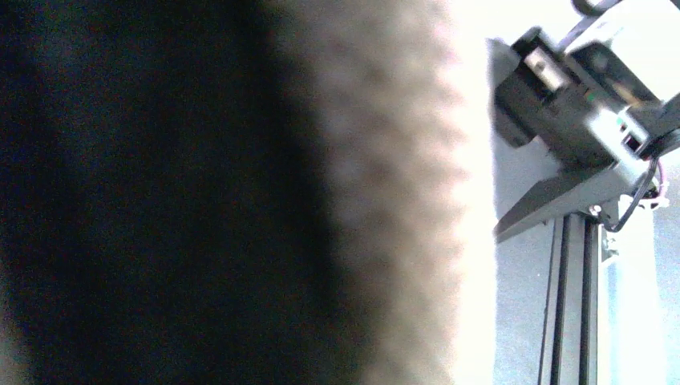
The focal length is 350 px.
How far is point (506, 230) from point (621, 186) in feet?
0.22

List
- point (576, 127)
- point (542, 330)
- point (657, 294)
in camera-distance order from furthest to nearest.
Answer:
point (657, 294)
point (542, 330)
point (576, 127)

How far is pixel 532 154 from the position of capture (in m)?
0.53

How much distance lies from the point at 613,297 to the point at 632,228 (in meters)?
0.12

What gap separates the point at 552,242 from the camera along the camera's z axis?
17.53 inches

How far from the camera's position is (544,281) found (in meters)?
0.41

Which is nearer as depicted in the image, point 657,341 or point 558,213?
point 558,213

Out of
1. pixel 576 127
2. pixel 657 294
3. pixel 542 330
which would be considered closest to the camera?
pixel 576 127

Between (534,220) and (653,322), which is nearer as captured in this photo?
(534,220)

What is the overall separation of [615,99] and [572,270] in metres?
0.31

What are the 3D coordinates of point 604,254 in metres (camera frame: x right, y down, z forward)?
(0.334, 0.076, 0.442)

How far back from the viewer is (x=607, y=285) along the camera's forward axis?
1.374 ft

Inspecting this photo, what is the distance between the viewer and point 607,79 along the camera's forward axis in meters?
0.18

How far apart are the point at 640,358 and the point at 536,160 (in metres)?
0.28

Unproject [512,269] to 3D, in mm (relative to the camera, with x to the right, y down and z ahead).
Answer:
(204, 90, 417)

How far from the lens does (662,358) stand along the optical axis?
0.38 m

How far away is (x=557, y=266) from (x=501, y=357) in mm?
145

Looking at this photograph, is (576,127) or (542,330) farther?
(542,330)

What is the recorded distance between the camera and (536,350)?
1.210 ft

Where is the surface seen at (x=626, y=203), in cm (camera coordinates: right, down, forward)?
(38.9, 1.1, 47.3)

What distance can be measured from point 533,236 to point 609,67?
1.036 feet

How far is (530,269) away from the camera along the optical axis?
0.42 metres

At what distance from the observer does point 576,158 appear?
0.22 meters
